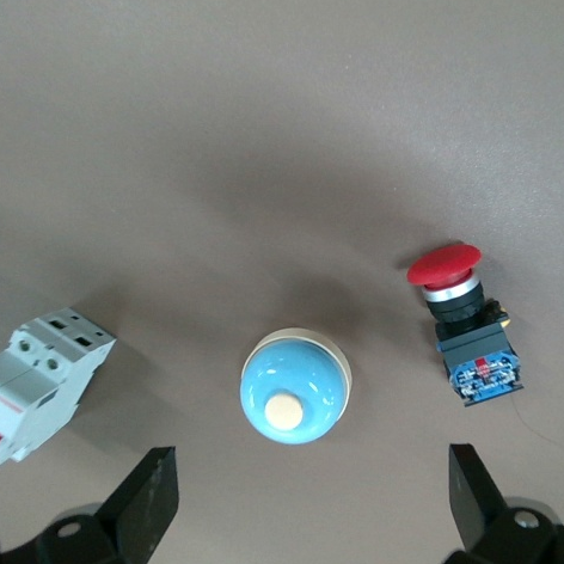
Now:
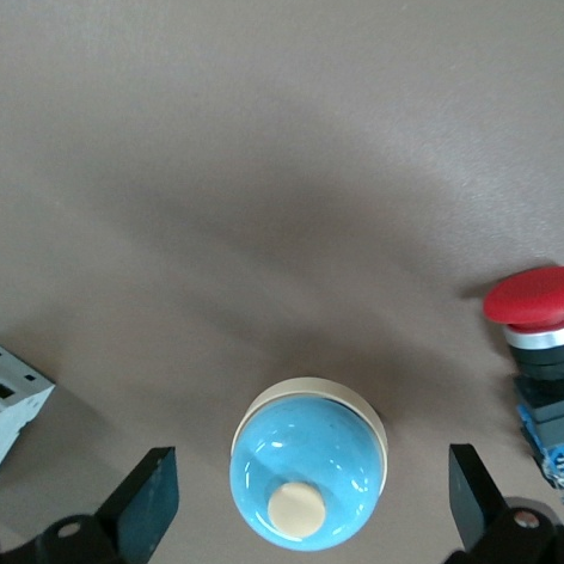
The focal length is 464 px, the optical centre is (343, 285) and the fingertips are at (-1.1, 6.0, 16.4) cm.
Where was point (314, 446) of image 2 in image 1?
[296, 372]
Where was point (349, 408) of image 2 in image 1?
[321, 347]
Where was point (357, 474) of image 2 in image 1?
[326, 393]
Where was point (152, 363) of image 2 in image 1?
[184, 320]
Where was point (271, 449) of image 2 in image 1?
[267, 375]
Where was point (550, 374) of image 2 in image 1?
[449, 318]
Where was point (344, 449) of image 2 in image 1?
[318, 376]
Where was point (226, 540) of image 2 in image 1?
[240, 446]
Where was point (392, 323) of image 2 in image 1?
[349, 286]
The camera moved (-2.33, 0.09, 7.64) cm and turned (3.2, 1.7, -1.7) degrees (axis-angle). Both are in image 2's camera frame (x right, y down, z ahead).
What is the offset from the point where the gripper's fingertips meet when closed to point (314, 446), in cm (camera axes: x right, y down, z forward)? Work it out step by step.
Match in image 1: (296, 372)
Lens distortion: small
Corrected for the turn = (296, 372) rotated by (-3.2, -1.7, 1.7) degrees = (278, 398)
Disparity in y = 398 - 446 = -48 px
Pixels from centre = 398 - 285 = 113 px
Depth = (focal length * move down - pixels from centre * move ahead) / disparity = (464 * 0.09 - 113 * 7.64) / (-48) = (41.76 - 863.32) / (-48) = -821.56 / (-48) = 17.1 cm
Right of the camera = (x - centre x) * depth / focal length = (314 - 343) * 17.1 / 464 = -1.1 cm
Down from the camera = (y - centre y) * depth / focal length = (446 - 285) * 17.1 / 464 = 5.9 cm
From the fingertips = (right, down, depth) - fingertips = (-1.1, 5.9, 17.1) - (-1.1, 6.0, 16.4) = (0.0, -0.1, 0.7) cm
Would closing now pinch that exact spot? maybe
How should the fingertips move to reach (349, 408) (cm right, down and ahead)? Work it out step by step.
Match in image 1: (321, 347)
Lens distortion: small
Corrected for the turn = (321, 347) rotated by (-3.2, -1.7, 1.7) degrees = (305, 373)
Disparity in x = 305 - 349 = -44 px
Pixels from centre = 305 - 343 = -38 px
Depth = (focal length * move right - pixels from centre * move ahead) / disparity = (464 * (-2.33) - (-38) * 7.64) / (-44) = (-1081.12 - (-290.32)) / (-44) = -790.8 / (-44) = 18.0 cm
Right of the camera = (x - centre x) * depth / focal length = (349 - 343) * 18.0 / 464 = 0.2 cm
Down from the camera = (y - centre y) * depth / focal length = (408 - 285) * 18.0 / 464 = 4.8 cm
From the fingertips = (right, down, depth) - fingertips = (0.2, 4.8, 18.0) - (-1.1, 6.0, 16.4) = (1.3, -1.2, 1.6) cm
Would closing now pinch that exact spot? no
